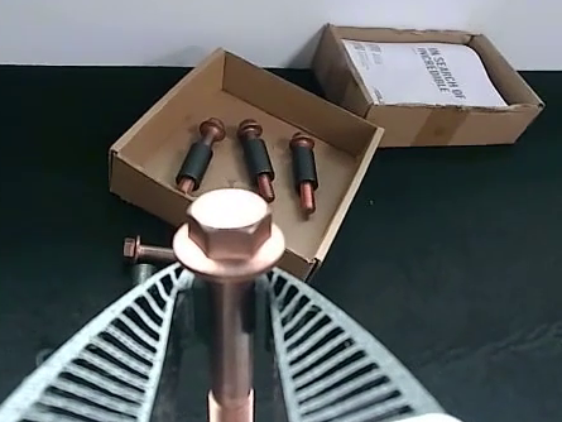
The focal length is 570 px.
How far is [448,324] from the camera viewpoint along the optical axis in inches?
16.93

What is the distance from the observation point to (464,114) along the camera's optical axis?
55.2 centimetres

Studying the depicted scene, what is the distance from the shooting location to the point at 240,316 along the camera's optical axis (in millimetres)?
121

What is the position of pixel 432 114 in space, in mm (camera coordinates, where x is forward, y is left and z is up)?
(537, -143, 91)

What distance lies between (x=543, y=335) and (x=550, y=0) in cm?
40.5

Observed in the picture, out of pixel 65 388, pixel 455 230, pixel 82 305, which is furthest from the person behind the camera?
pixel 455 230

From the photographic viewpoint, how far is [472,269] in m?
0.477

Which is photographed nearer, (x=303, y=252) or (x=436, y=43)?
(x=303, y=252)

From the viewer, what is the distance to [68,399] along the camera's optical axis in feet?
0.292

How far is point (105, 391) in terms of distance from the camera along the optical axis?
91mm

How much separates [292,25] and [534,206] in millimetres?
296

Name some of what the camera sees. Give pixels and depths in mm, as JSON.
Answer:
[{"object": "bolt", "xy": [230, 302], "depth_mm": 118}]

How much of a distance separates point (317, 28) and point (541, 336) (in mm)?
353

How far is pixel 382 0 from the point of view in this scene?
580 mm

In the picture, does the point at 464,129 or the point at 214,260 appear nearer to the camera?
the point at 214,260

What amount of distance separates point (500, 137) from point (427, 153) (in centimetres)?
9.5

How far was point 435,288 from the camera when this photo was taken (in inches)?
17.63

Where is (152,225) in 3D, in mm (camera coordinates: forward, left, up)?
(415, 94, -10)
